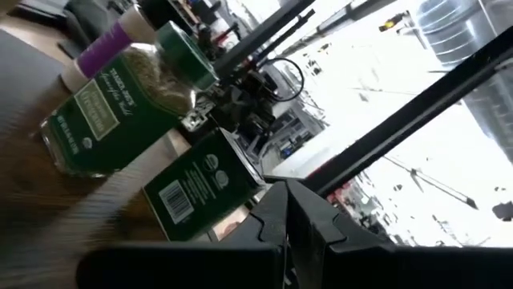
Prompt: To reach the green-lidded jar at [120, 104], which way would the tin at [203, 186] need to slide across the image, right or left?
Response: left

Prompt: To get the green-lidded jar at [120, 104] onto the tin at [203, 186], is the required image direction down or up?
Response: down

